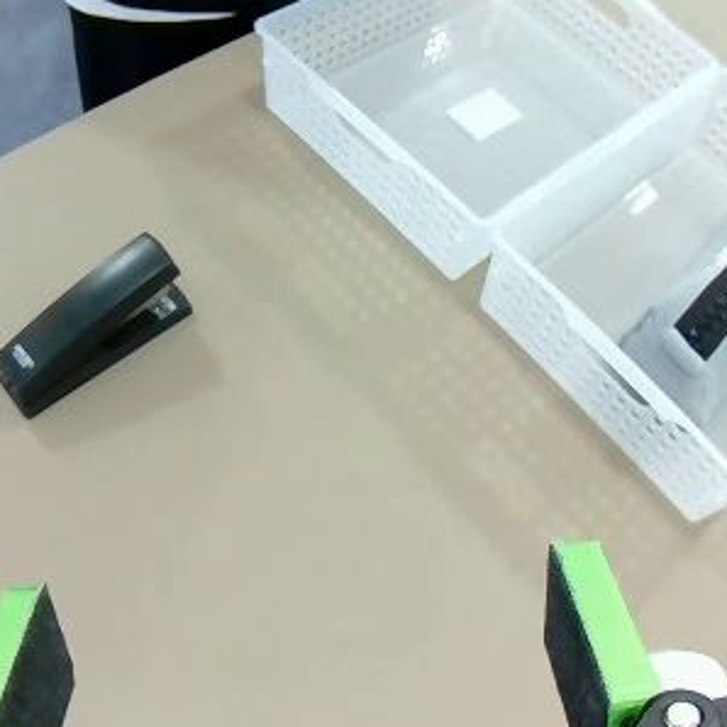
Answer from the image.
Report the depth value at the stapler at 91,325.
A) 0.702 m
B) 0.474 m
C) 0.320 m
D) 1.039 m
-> B)
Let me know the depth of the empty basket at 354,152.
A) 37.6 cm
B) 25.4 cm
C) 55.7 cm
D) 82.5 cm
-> C)
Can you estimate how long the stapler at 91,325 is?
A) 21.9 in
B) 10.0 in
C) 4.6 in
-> C)
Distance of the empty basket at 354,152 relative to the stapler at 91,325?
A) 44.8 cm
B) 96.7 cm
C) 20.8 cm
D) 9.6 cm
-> C)
